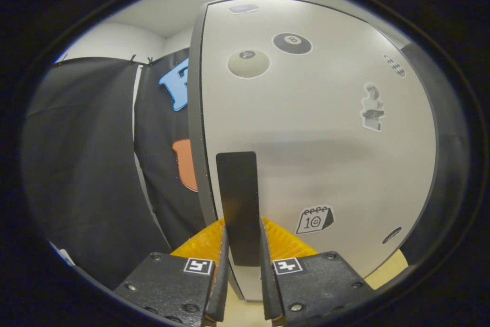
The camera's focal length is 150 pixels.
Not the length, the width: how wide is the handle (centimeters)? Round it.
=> 3 cm.
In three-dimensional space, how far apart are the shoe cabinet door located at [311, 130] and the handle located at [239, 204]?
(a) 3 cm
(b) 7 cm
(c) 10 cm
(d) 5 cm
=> c
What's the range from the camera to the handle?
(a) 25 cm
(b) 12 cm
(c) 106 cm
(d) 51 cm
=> b
